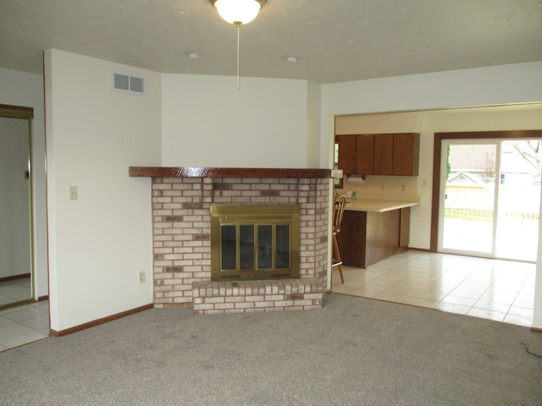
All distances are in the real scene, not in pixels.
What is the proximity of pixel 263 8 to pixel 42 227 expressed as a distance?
3.49m

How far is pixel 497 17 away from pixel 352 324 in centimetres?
261

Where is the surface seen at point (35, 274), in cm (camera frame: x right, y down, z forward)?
(-248, 75, 452)

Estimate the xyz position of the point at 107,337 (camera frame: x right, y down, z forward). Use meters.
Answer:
(-1.33, 1.10, 3.51)

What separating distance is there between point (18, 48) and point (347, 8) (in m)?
2.59

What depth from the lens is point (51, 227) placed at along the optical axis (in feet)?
11.4

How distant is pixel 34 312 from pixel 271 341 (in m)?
2.39

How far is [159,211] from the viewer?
4.19m

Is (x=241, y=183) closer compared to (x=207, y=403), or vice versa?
(x=207, y=403)

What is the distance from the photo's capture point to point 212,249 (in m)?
4.27

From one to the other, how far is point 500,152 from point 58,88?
6.18m

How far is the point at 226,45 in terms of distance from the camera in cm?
320

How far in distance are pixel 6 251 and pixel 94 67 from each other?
9.28 ft

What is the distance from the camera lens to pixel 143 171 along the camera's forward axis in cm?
393

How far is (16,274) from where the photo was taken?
5238mm

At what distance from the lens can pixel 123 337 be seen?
11.4 feet

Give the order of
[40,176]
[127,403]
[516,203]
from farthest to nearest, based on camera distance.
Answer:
[516,203]
[40,176]
[127,403]

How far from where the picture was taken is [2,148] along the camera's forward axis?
5.00m

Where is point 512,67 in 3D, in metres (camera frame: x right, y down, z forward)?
(2.05, -1.15, 3.64)

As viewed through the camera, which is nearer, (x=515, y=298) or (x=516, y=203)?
(x=515, y=298)

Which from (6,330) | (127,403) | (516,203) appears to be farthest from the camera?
(516,203)

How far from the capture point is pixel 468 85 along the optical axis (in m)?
3.84
